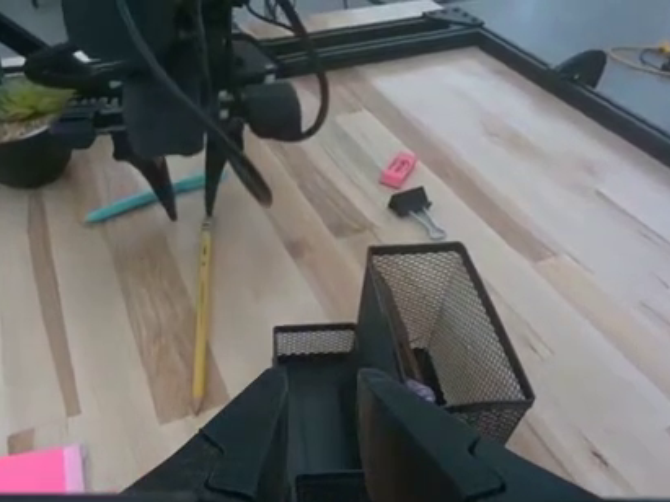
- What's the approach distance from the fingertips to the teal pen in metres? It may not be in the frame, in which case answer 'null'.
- 0.363 m
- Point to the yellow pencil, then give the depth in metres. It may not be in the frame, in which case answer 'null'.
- <201, 318>, 0.379 m
